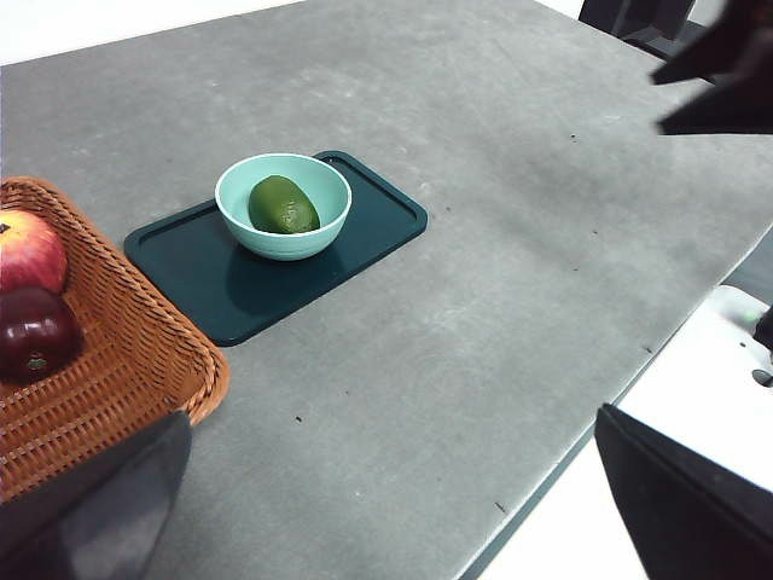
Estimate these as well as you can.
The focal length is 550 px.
Want the basket at 110,361 farther from the image centre? Push it from which side, right or left?
right

Suppose the dark tray at 230,291 gets flicked horizontally so it crosses the whole picture before leaving. Does it go left or right?
right

If you covered the half of the photo that does show the part of the basket at 110,361, which half would stay visible, left or right?
right

